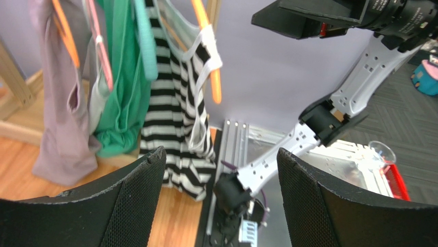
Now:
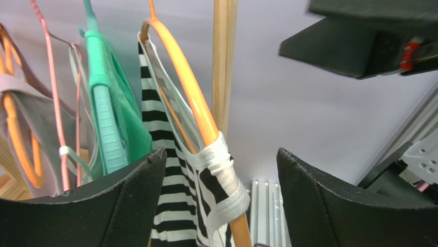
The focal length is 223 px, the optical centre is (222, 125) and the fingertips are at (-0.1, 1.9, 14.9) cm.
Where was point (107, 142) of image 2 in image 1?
[143, 29]
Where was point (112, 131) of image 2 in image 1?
[146, 24]
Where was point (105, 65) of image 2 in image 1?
out of view
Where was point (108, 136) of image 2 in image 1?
[144, 26]
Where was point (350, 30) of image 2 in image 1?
out of view
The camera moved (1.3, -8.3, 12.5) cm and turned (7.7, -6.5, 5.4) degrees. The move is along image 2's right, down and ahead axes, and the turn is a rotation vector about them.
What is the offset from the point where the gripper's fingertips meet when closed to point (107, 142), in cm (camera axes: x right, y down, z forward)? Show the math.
Match in image 1: (143, 29)
Lens distortion: small
With the camera's turn undone = (143, 29) rotated by (-7.7, 6.5, -5.4) degrees = (167, 71)
Shift in y = 71 - 142 = -71 px
Pixels from centre = 71 - 125 = -54 px
Depth = (focal length * move down - pixels from centre * move ahead) / shift = (223 * (-8.3) - (-54) * 12.5) / (-71) = (-1850.9 - (-675)) / (-71) = -1175.9 / (-71) = 16.6 cm
Right of the camera = (x - centre x) * depth / focal length = (107 - 222) * 16.6 / 223 = -8.6 cm
Down from the camera = (y - centre y) * depth / focal length = (142 - 125) * 16.6 / 223 = 1.3 cm
From the fingertips = (right, down, depth) - fingertips = (-8.6, 1.3, 16.6) - (-0.1, 1.9, 14.9) = (-8.5, -0.6, 1.7) cm
If I closed now, would that point be between the fingertips? no
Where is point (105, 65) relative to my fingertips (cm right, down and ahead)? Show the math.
Match in image 1: out of view, so can't triangulate
Depth by eye: about 18.6 cm
Right of the camera = (x - centre x) * depth / focal length = (105 - 222) * 18.6 / 223 = -9.8 cm
Down from the camera = (y - centre y) * depth / focal length = (65 - 125) * 18.6 / 223 = -5.0 cm
From the fingertips = (right, down, depth) - fingertips = (-9.8, -5.0, 18.6) - (-0.1, 1.9, 14.9) = (-9.7, -6.9, 3.7) cm
If I closed now, would that point be between the fingertips? no
